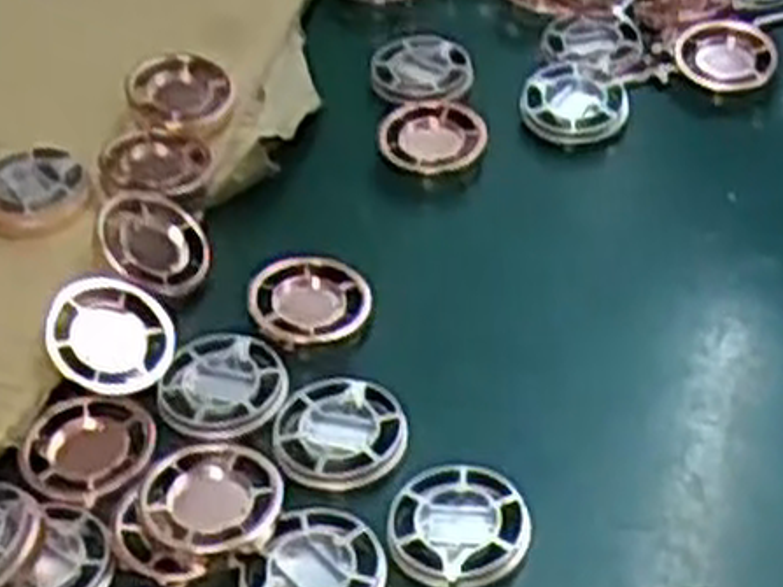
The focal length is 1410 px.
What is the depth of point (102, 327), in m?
0.43
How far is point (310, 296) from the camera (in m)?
0.45
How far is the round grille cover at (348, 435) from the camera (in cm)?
41.9
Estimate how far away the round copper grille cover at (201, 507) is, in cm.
39.0
